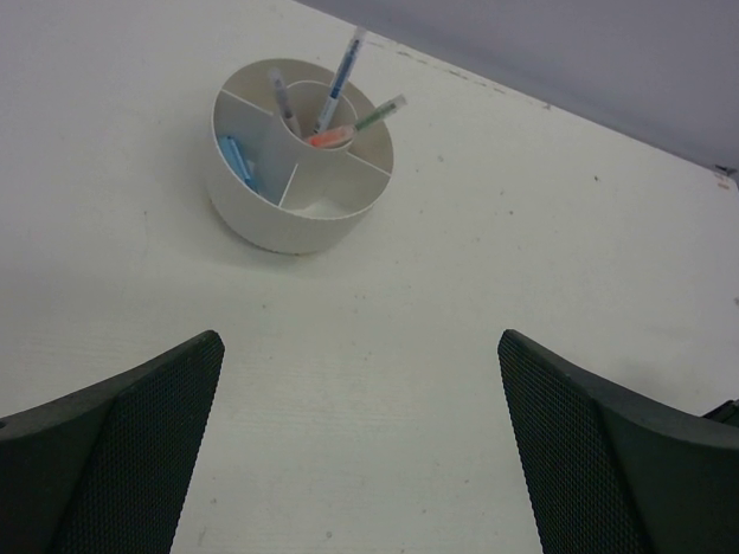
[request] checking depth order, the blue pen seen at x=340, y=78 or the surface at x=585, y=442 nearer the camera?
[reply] The surface at x=585, y=442
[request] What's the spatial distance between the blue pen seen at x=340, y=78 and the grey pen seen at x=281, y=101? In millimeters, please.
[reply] 52 mm
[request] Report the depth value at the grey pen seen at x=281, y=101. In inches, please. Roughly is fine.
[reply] 13 in
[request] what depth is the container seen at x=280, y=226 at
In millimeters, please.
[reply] 352 mm
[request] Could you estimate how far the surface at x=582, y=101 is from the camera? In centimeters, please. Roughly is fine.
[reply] 70 cm
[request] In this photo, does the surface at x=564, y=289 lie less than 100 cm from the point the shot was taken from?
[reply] Yes
